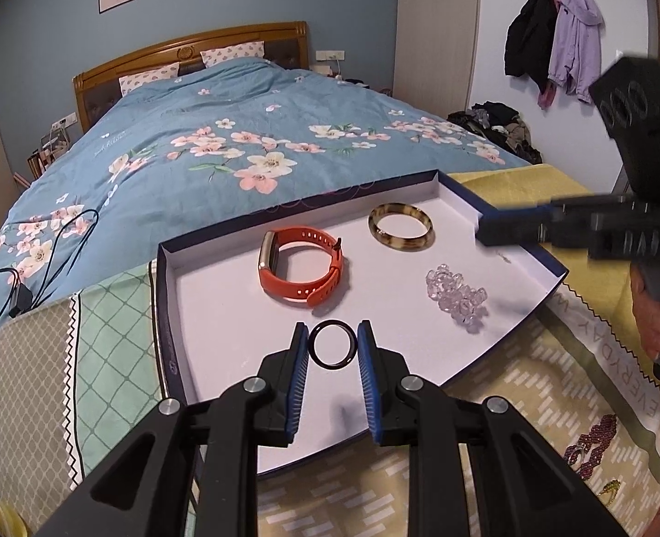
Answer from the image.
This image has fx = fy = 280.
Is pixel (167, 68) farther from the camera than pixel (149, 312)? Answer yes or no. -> yes
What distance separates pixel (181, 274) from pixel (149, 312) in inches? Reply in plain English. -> It's about 2in.
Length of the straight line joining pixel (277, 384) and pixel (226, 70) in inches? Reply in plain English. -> roughly 75in
